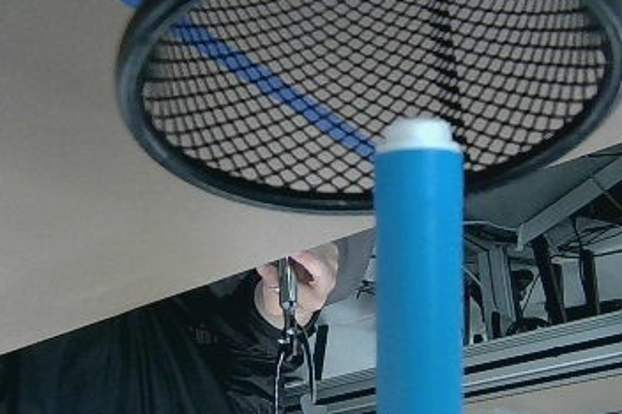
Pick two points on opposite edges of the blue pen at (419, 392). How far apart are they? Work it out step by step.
Real size ≈ 1.3 cm
Opposite edges: (376, 393), (461, 392)
Size in the image = sqrt((461 - 376)^2 + (393 - 392)^2) = 85 px
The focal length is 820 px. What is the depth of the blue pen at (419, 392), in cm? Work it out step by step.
Distance = focal length * real size / size in the image = 820 * 1.3 / 85 = 12.5 cm
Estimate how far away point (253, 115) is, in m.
0.176
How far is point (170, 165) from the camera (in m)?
0.162
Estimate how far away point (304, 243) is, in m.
0.451
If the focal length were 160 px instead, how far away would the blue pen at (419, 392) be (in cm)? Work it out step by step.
Distance = focal length * real size / size in the image = 160 * 1.3 / 85 = 2.4 cm
